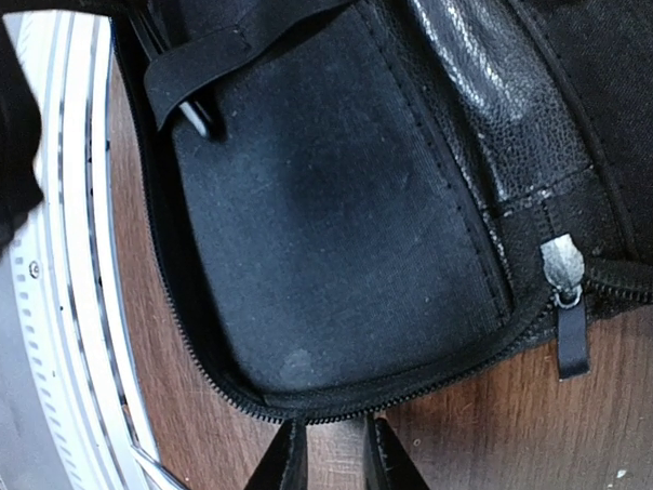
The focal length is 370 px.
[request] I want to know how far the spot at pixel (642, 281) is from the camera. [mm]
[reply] 60 millimeters
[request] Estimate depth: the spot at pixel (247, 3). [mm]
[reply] 94 millimeters
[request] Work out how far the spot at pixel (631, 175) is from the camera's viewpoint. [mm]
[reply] 62 millimeters
